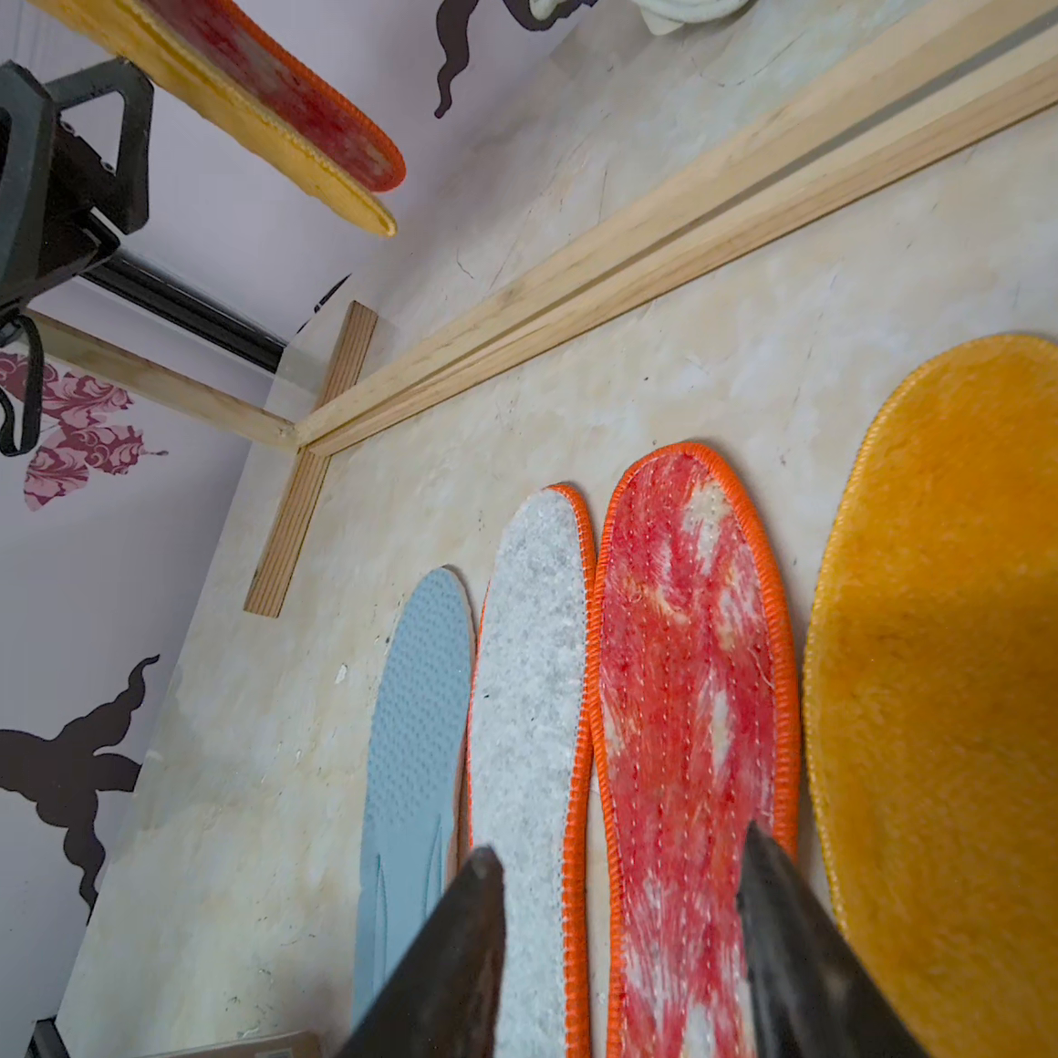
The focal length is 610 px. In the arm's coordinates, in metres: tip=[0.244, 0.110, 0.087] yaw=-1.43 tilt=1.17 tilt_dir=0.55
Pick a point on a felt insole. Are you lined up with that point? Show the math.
Felt insole: at (533, 664)
Going straight down, the gripper lands at: (834, 892)
Error right in the picture ~ -0.109 m
Error up in the picture ~ 0.074 m
Picture right, in the arm's axes = (cos(yaw), sin(yaw)) = (cos(-1.43), sin(-1.43)) = (0.140, -0.990)
Picture up, in the arm's axes = (-sin(yaw), cos(yaw)) = (0.990, 0.140)
Move = error right * picture right + error up * picture up = -0.109 * (0.140, -0.990) + 0.074 * (0.990, 0.140) = (0.058, 0.118) m
New position = tip + move = (0.244, 0.110) + (0.058, 0.118) = (0.302, 0.228) m
Length of the move = sqrt(0.058**2 + 0.118**2) = 0.131 m
Lined up (within 0.02 m)? 0.131 >= 0.02, so no
